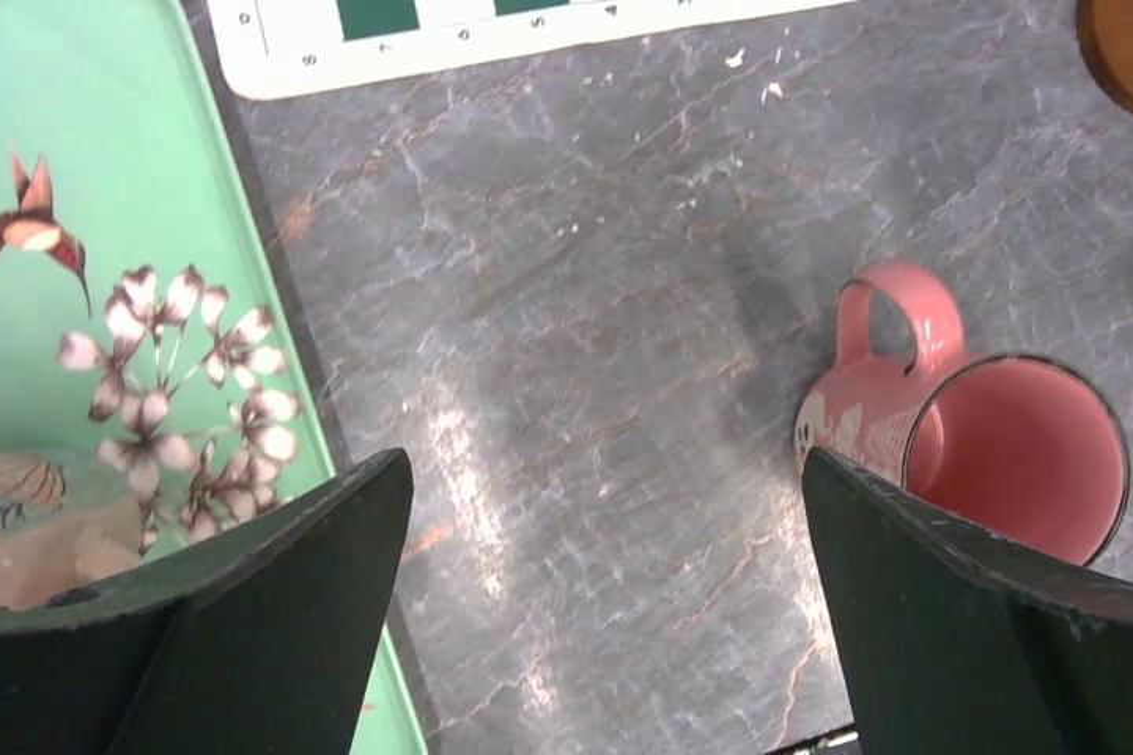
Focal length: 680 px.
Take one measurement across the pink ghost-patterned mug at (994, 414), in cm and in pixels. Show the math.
Physical size ~ 12.0 cm
Opposite edges: (835, 359), (1127, 460)
Apparent size = sqrt((1127 - 835)**2 + (460 - 359)**2) = 309 px
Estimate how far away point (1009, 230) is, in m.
0.358
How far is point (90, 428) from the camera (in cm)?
31.9
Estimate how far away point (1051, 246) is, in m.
0.360
